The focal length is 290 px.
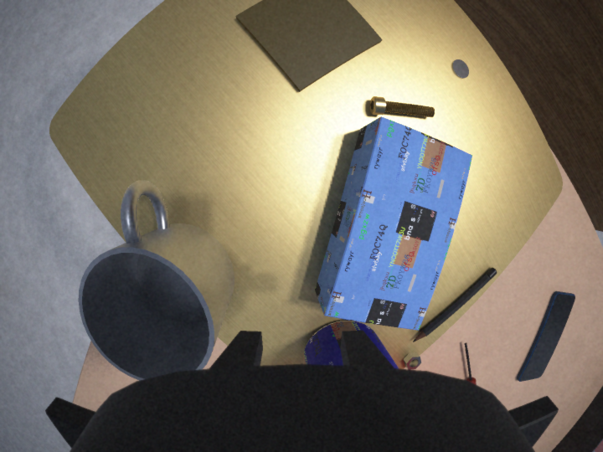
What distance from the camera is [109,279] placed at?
17.3 cm

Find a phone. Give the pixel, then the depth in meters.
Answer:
[547, 336], 0.283 meters

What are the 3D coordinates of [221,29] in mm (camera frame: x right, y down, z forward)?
(-69, -168, 202)

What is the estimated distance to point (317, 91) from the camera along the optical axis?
0.718ft

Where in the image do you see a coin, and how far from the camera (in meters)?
(460,69), 0.223 meters

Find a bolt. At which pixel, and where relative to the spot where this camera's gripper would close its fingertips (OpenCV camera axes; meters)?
[399,108], offset (0.080, -0.132, 0.131)

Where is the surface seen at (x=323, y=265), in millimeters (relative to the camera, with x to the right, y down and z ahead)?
(18, 32, 234)

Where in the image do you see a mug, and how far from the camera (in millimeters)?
(154, 297), 228 millimeters

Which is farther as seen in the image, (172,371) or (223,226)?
(223,226)

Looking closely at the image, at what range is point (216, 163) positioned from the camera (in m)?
0.221

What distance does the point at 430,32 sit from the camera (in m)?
0.217

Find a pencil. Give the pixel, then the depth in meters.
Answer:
[456,305], 0.254 meters

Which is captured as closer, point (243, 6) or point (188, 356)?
point (188, 356)

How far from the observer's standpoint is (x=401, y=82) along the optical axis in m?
0.223

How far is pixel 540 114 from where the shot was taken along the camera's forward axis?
51.3 cm

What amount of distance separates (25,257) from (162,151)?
4.895ft

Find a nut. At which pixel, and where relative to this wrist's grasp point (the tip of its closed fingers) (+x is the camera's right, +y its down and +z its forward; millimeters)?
[414,362], offset (118, 108, 179)

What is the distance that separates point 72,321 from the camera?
3.435ft

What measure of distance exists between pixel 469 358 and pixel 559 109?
613 millimetres

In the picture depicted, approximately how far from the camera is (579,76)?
32.6cm

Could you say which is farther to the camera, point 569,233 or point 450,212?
point 569,233

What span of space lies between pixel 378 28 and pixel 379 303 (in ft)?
0.772

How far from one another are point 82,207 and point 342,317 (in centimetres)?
124.4
